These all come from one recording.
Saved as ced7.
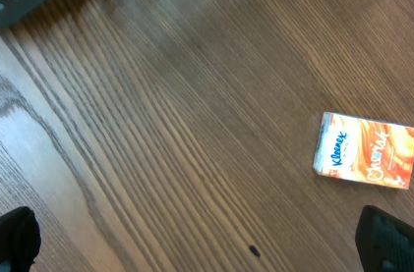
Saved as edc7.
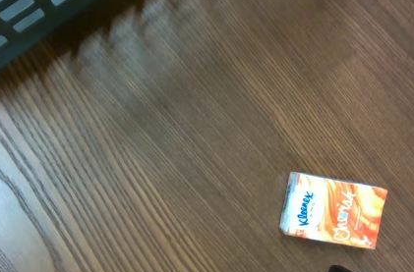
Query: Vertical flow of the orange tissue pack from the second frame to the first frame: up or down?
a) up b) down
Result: a
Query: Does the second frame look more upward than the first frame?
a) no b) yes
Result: b
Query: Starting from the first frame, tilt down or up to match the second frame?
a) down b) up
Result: b
